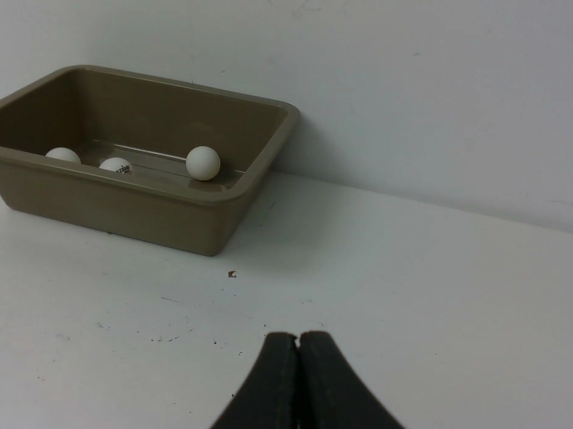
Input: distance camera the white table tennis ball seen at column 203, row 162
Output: 25.2 in
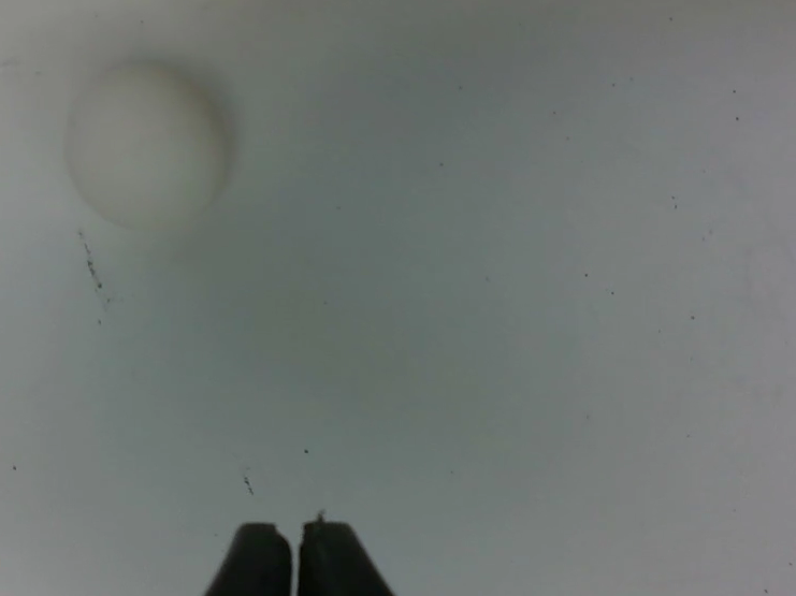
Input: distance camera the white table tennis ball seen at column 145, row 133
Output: 10.1 in
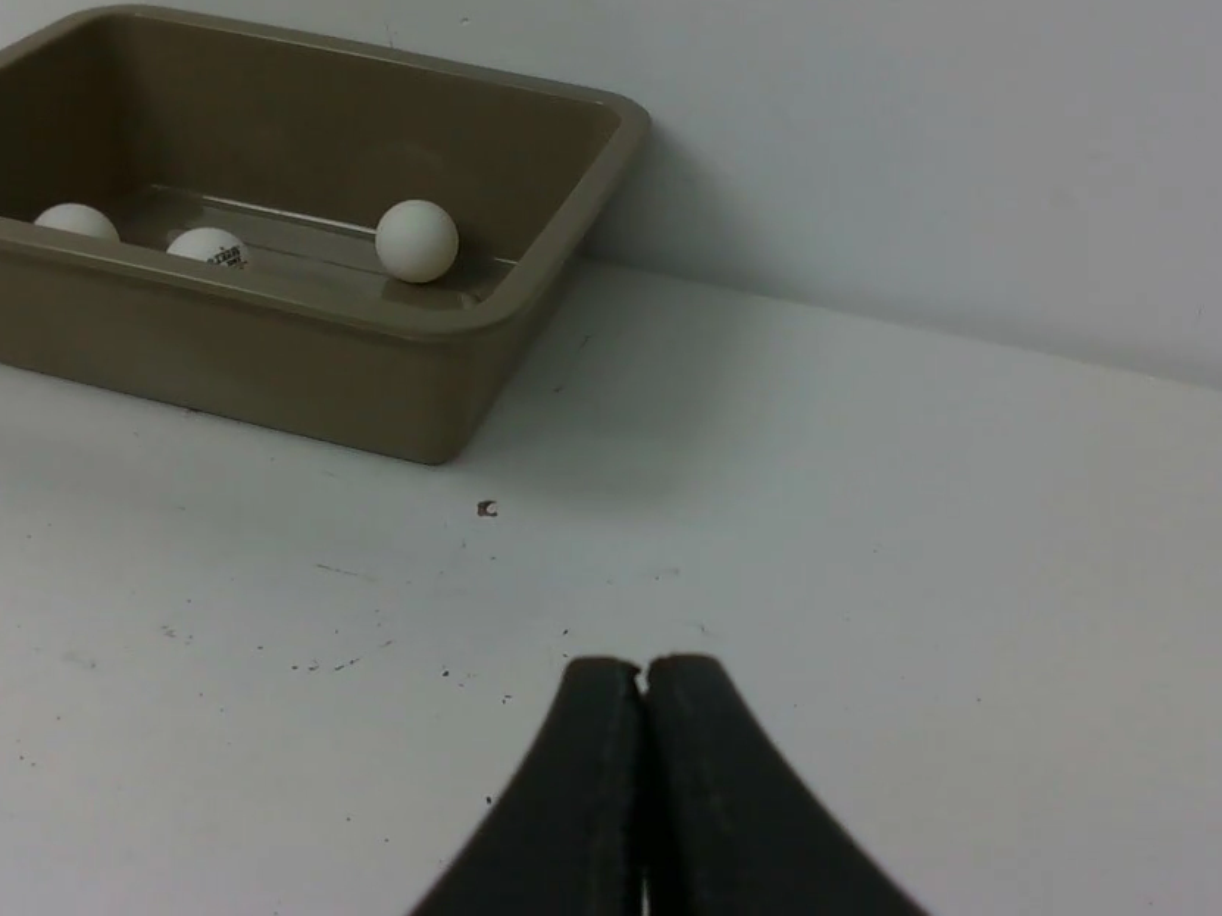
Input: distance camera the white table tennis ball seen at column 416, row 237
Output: 25.1 in
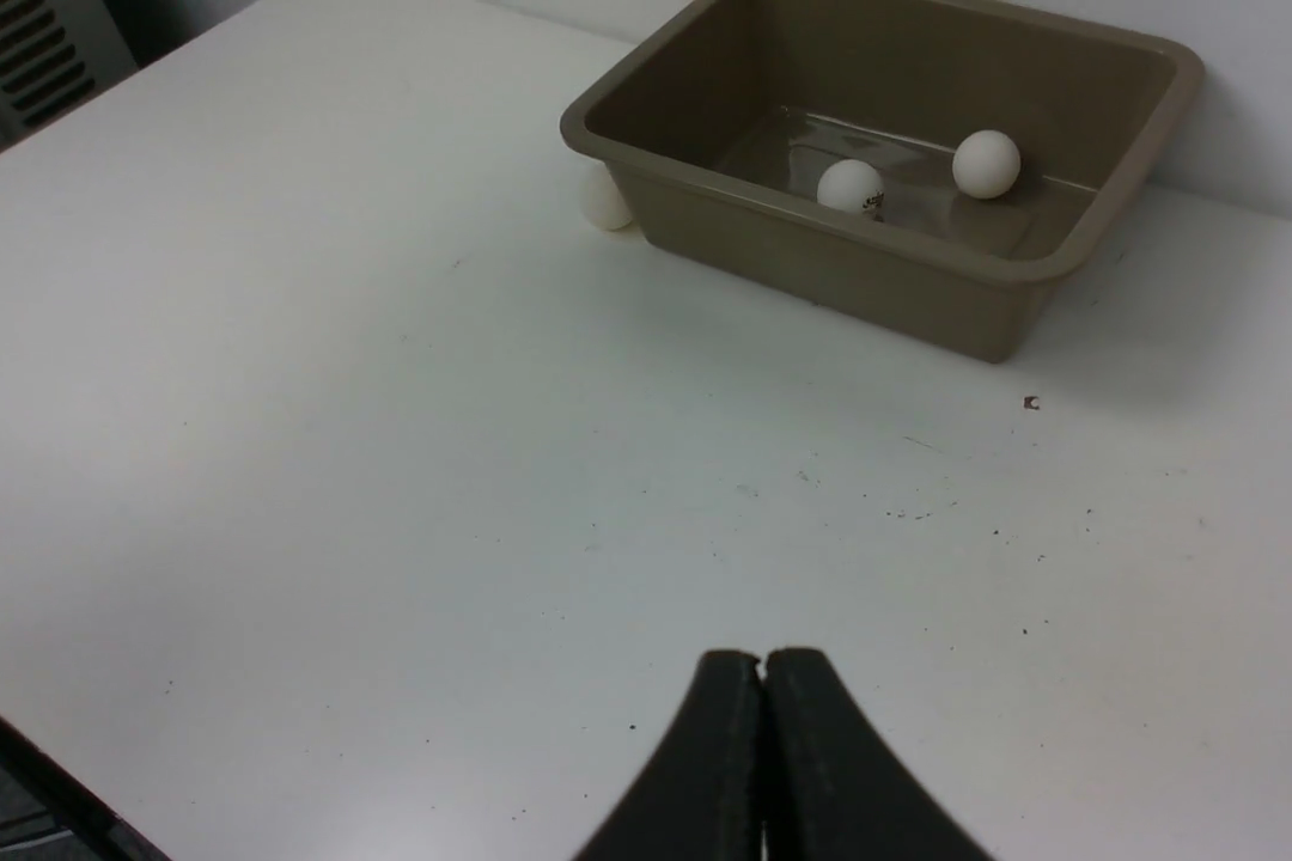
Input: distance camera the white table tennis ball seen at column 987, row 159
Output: 25.7 in
